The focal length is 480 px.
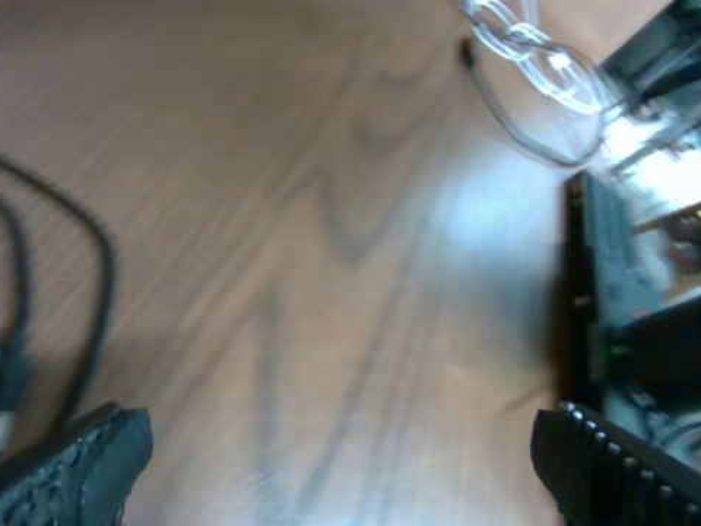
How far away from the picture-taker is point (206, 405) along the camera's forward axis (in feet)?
0.637

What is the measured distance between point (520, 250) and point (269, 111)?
20.8 cm

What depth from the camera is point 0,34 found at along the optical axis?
0.737 feet

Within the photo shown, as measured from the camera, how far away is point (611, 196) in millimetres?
430

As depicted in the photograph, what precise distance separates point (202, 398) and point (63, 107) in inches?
6.04

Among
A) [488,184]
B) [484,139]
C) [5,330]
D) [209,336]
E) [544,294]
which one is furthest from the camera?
[484,139]

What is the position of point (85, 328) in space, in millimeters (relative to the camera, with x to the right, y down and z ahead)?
(-104, 26, 184)

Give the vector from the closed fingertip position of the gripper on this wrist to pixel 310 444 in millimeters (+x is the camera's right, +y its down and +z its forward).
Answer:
(-16, 46, 113)

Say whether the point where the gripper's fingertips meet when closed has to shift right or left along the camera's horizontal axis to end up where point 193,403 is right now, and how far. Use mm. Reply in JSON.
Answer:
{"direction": "left", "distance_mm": 62}

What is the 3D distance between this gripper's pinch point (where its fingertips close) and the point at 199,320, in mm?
131

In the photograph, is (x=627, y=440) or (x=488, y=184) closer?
(x=627, y=440)

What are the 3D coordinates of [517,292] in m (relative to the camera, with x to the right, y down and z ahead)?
(0.117, 0.021, 0.333)

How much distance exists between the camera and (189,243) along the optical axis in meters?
0.224

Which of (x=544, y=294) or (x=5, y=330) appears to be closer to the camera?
(x=5, y=330)

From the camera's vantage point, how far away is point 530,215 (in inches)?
15.33

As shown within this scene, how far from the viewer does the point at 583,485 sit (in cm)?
7.7

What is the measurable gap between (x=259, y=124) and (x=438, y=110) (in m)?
0.174

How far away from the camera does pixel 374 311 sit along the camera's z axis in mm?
261

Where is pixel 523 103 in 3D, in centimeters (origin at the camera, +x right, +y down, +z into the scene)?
(17.6, -16.2, 48.2)

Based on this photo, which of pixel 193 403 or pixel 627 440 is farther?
pixel 193 403

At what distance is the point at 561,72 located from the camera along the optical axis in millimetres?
573

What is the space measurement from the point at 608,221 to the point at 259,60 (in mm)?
306

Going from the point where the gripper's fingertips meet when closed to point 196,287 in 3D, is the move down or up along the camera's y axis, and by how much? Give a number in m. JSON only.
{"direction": "up", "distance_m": 0.023}

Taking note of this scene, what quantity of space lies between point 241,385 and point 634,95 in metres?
3.560

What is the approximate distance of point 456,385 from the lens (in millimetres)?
267

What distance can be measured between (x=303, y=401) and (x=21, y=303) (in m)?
0.120

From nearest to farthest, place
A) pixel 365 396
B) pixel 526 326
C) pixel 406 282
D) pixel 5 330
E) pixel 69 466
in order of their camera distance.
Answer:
pixel 69 466 < pixel 5 330 < pixel 365 396 < pixel 406 282 < pixel 526 326
